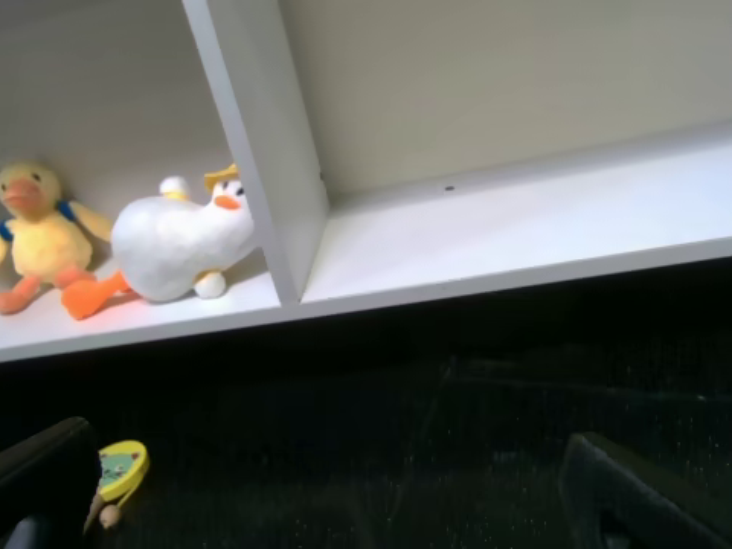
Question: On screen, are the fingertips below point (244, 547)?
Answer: no

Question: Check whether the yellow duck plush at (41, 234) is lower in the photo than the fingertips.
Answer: no

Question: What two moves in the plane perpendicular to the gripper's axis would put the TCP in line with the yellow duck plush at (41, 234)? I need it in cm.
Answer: 26.6 left; 9.9 down

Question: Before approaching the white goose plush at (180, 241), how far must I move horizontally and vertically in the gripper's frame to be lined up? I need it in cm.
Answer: 11.1 left; 6.5 down

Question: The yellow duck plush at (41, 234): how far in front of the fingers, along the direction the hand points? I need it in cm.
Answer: 32.6

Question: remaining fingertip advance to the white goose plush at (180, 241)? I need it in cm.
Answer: 23.7

